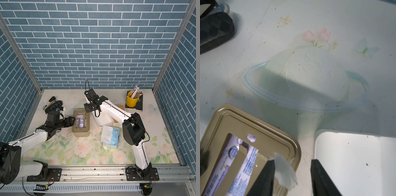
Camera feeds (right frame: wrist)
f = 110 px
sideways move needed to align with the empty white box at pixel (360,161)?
Right 5.1 inches.
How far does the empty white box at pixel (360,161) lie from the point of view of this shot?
8.1 inches.
